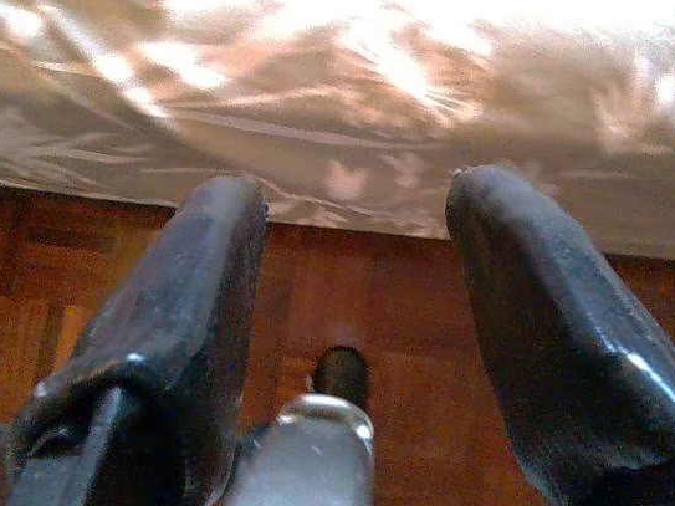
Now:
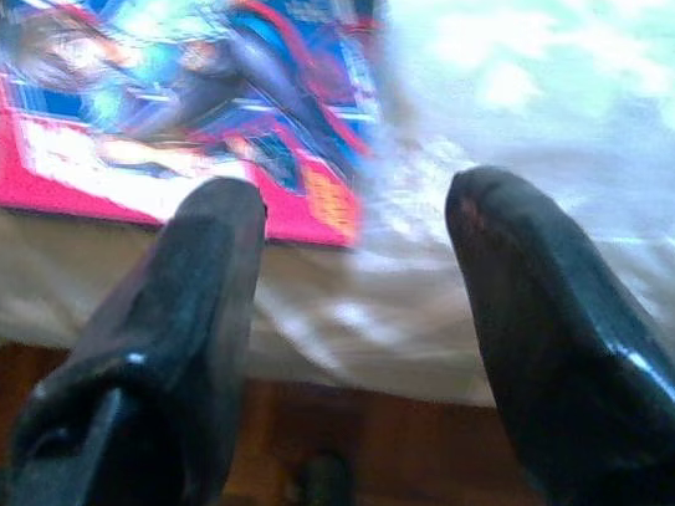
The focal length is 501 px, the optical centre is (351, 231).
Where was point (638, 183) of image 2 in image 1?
out of view
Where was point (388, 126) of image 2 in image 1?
out of view
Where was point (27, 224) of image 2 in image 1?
out of view
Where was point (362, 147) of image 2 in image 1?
out of view
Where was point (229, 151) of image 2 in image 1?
out of view
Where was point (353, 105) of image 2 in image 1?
out of view
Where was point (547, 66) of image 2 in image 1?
out of view
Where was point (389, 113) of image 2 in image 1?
out of view
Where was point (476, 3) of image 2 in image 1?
out of view
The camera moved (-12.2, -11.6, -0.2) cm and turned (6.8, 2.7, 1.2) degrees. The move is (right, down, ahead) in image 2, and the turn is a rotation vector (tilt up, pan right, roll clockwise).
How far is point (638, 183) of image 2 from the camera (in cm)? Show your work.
In image 1: out of view, so can't triangulate
Estimated depth ≈ 28.1 cm
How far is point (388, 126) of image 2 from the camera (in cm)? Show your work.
In image 1: out of view, so can't triangulate
Estimated depth ≈ 28.6 cm
